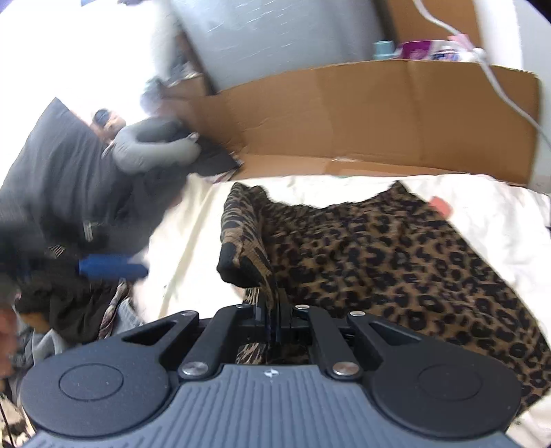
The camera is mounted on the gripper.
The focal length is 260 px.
(1) Looking at this photo, what's the depth of the garment at (395, 261)?
Solution: Roughly 27 centimeters.
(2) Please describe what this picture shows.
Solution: A black gripper is positioned over a dark patterned fabric item on a white sheet, with a brown panel behind it and a pile of mostly dark and grey textiles on the left.
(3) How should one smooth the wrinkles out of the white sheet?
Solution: Pull its edges gently taut.
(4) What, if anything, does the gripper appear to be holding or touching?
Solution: The gripper appears to be in contact with a dark fabric item that has a light pattern.
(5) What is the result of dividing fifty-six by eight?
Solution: Fifty-six divided by eight is seven.
